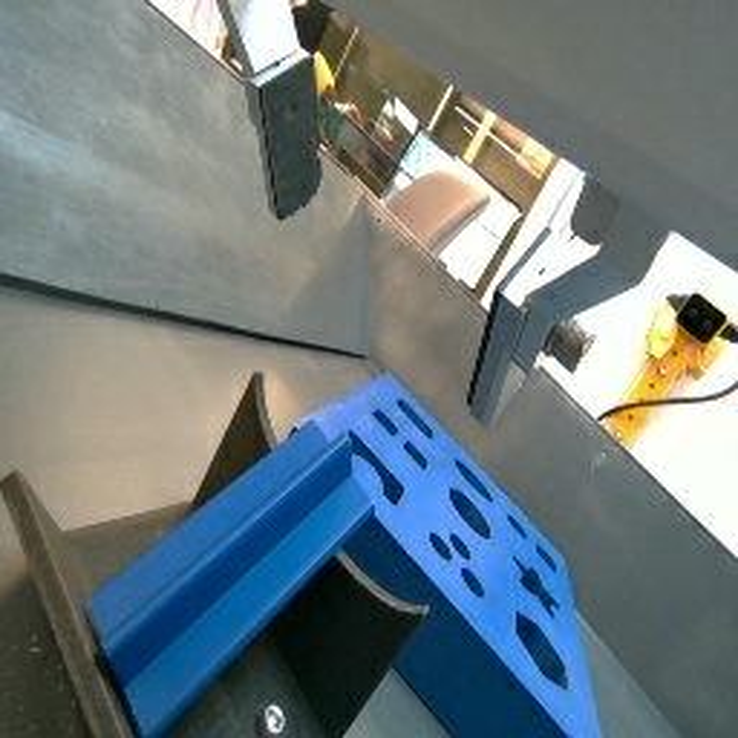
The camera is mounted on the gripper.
From where the picture was taken, the surface at (191, 612) is about 15.1 cm away.
Of the two, the surface at (399, 136) and the surface at (621, 477), the one nearest the camera is the surface at (621, 477).
Of the surface at (410, 315) and the surface at (278, 301), the camera is farther from the surface at (410, 315).
In camera coordinates, the surface at (36, 526) has a depth of 14.7 cm.
As the crow flies, the surface at (410, 315) to the surface at (399, 136) is 287.2 cm.
